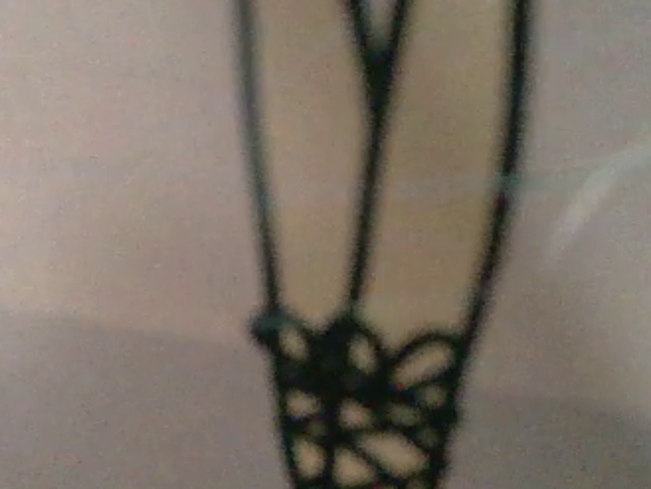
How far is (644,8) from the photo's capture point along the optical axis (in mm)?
93

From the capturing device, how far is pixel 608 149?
0.103 m

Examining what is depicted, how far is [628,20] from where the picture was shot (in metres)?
0.094

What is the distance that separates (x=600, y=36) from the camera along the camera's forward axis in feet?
0.314

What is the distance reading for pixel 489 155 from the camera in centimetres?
10.6

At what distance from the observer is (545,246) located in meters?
0.111
